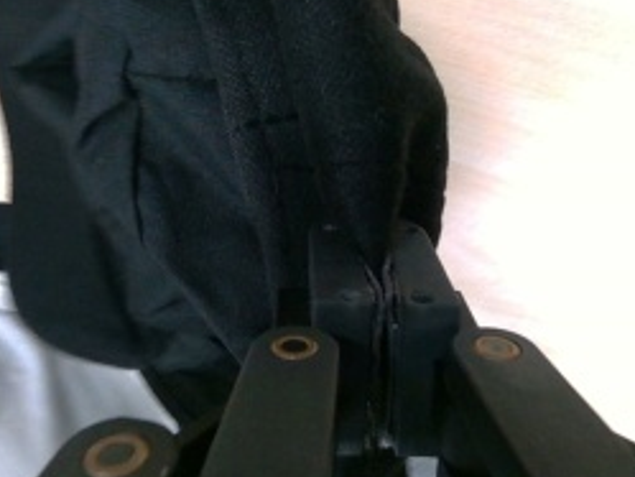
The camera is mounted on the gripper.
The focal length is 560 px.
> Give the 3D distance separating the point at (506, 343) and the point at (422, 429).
About 20 mm.
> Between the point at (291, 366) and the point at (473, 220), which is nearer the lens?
The point at (291, 366).
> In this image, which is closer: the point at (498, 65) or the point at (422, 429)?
The point at (422, 429).
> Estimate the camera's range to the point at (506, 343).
About 76 mm.
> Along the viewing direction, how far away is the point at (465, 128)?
About 256 mm.
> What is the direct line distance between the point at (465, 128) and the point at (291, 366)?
About 209 mm.
